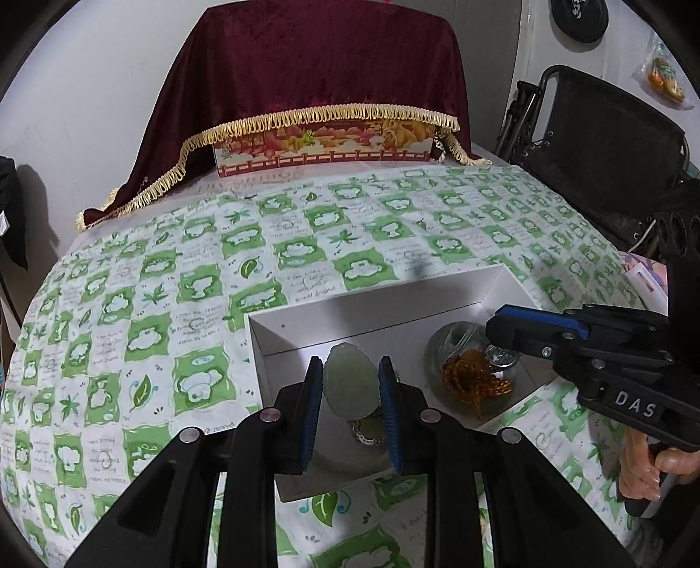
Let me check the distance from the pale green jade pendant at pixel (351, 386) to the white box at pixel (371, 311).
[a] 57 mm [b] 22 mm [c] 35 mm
a
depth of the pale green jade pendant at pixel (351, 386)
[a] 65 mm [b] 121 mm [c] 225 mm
b
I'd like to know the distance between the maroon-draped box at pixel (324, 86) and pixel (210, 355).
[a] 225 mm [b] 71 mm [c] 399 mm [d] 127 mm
c
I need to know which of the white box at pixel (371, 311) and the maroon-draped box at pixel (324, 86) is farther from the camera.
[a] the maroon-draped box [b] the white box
a
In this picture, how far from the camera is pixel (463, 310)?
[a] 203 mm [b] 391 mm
a
